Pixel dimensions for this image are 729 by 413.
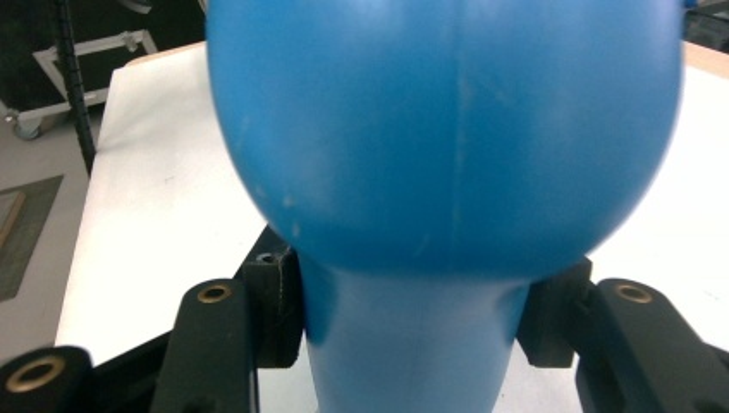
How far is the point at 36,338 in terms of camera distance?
96.3 cm

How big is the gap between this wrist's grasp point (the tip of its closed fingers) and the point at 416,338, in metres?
0.049

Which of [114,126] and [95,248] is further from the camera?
[114,126]

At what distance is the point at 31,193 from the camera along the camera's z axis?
4.639ft

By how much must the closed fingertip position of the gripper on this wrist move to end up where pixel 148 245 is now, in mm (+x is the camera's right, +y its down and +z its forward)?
(-145, 18, 122)

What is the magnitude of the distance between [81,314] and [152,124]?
0.664 ft

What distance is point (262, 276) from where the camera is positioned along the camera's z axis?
0.075 meters

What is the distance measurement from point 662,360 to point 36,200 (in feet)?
6.012

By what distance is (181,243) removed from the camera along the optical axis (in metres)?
0.233

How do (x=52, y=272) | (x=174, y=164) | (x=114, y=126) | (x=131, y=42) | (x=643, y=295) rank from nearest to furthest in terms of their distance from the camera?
(x=643, y=295) < (x=174, y=164) < (x=114, y=126) < (x=52, y=272) < (x=131, y=42)

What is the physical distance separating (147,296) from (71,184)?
1.591 meters

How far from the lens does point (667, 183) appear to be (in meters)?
0.226

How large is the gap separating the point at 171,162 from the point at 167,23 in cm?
160.5

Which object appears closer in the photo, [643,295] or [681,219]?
[643,295]

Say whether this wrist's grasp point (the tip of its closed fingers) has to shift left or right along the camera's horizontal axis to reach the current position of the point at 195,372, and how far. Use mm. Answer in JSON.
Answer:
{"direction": "left", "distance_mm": 31}

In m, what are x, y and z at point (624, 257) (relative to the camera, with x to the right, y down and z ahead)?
(0.135, 0.027, 0.192)

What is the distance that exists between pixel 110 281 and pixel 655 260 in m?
0.298

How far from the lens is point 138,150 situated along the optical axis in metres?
0.317

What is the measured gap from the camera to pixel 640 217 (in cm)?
21.0

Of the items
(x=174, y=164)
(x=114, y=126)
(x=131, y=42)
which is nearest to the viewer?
(x=174, y=164)

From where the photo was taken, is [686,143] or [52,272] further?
[52,272]

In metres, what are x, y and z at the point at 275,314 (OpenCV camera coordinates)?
(-0.018, 0.022, 0.075)

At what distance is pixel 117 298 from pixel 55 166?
69.24 inches

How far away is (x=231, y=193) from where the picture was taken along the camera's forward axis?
26.3 cm

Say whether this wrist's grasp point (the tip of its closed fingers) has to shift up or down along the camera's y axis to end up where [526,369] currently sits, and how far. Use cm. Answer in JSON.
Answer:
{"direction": "down", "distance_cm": 6.3}

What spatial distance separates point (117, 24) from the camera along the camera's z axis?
59.55 inches

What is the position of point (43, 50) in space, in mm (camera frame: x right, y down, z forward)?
(-1261, -611, 1463)
